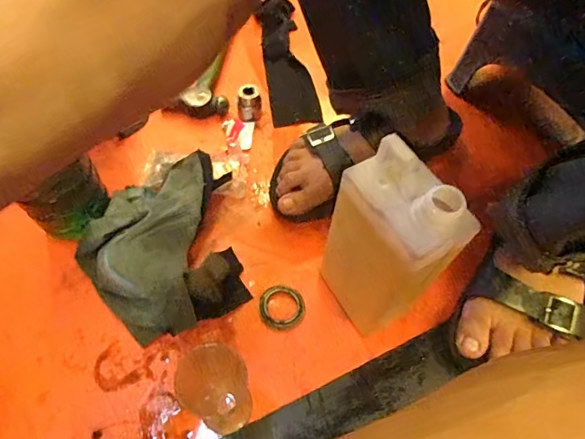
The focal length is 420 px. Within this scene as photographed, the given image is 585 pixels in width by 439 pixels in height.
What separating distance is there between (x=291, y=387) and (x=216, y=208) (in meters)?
0.23

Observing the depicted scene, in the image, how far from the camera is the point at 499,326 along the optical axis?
44.4 centimetres

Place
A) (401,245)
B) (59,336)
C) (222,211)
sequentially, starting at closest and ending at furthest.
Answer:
(401,245) < (59,336) < (222,211)

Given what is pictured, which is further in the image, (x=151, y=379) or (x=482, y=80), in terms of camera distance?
(x=482, y=80)

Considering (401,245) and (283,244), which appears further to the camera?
(283,244)

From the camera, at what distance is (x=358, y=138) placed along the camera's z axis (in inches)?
19.92

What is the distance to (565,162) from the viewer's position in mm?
491

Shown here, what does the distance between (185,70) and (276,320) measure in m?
0.31

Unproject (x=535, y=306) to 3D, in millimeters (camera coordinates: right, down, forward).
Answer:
(233, 84, 428)

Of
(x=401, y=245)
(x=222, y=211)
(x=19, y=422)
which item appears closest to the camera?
(x=401, y=245)

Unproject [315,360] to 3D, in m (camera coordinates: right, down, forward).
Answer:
(0.023, 0.145, 0.443)

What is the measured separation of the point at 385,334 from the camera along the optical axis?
18.02 inches

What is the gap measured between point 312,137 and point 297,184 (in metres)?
0.06

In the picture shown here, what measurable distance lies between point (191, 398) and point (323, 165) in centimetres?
29.7

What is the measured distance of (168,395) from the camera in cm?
41.6

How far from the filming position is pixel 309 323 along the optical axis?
0.46m

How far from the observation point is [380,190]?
0.32 meters

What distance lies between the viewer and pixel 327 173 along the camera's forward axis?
515 millimetres

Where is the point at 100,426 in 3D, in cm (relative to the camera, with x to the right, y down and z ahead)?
(-18.5, 20.0, 39.8)

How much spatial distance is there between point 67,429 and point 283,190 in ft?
1.10

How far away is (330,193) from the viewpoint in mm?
512

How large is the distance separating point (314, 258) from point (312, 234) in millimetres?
34

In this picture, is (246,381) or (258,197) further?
(258,197)
